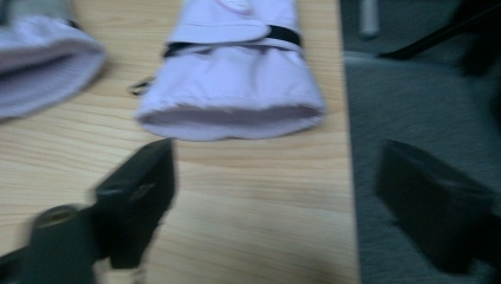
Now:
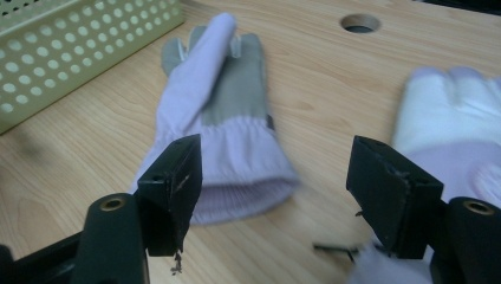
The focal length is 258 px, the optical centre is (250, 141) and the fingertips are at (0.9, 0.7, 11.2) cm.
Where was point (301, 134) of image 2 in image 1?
[115, 36]
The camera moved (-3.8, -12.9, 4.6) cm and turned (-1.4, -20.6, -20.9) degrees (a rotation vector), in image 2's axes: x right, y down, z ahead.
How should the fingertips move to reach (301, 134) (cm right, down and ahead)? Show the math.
Same point in image 1: (115, 36)
Lens distortion: small
Without the rotation = (115, 36) rotated by (1.4, 20.6, 20.9) degrees = (258, 16)
Parallax in y = 16 - 134 = -118 px
Pixels from centre = 16 - 141 = -125 px
Depth = (focal length · move down - pixels from centre · move ahead) / parallax = (258 · (-12.9) - (-125) · 4.6) / (-118) = (-3328.2 - (-575)) / (-118) = -2753.2 / (-118) = 23.3 cm
Right of the camera = (x - centre x) · depth / focal length = (301 - 250) · 23.3 / 258 = 4.6 cm
Down from the camera = (y - centre y) · depth / focal length = (134 - 141) · 23.3 / 258 = -0.6 cm
From the fingertips = (right, down, depth) - fingertips = (4.6, -0.6, 23.3) - (0.9, 0.7, 11.2) = (3.7, -1.3, 12.1) cm
Would the fingertips close on that exact spot? no
